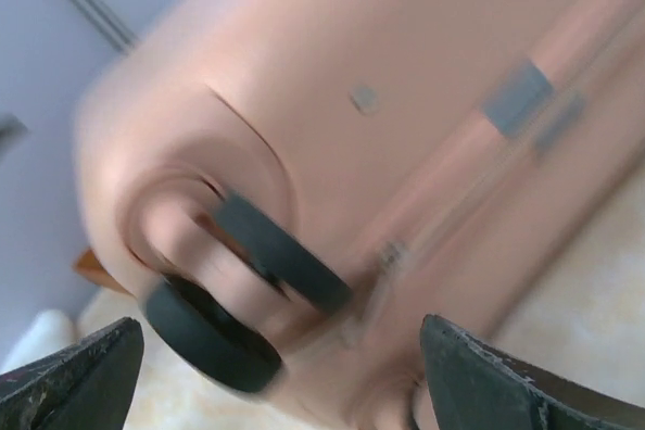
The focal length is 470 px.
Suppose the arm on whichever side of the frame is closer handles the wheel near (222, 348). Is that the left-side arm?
yes
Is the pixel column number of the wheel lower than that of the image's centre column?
yes
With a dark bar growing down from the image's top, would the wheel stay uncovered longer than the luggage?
yes
